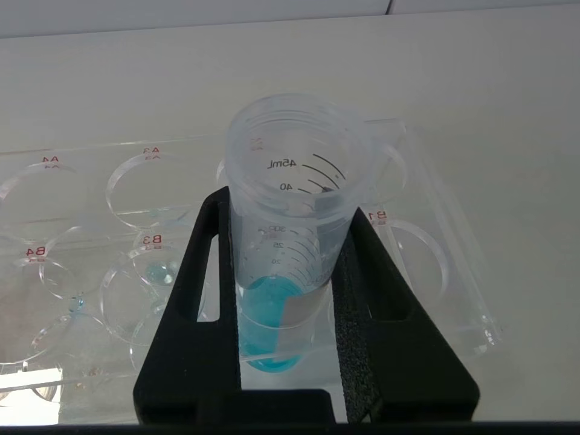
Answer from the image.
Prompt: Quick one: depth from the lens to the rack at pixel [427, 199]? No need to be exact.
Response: Estimated at 24 cm.

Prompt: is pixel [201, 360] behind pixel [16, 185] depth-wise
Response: no

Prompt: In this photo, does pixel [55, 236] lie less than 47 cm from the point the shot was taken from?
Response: yes

